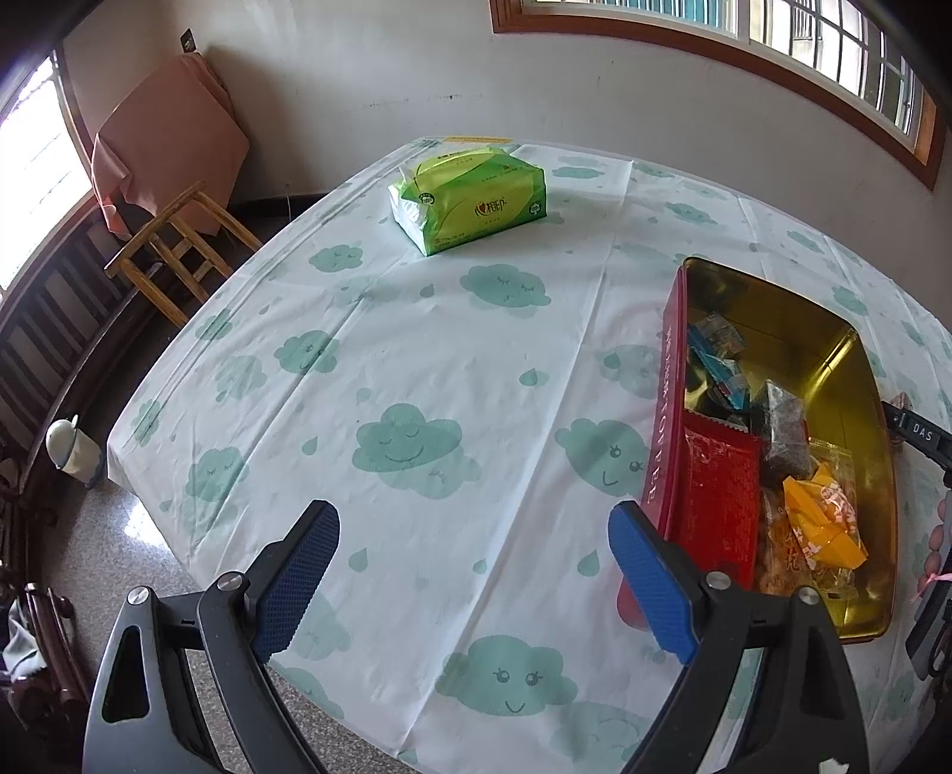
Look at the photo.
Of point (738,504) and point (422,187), point (422,187) is higher.
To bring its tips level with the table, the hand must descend six centimetres.
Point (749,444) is three centimetres above the table.
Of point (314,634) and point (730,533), point (314,634) is lower.
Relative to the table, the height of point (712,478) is three centimetres.
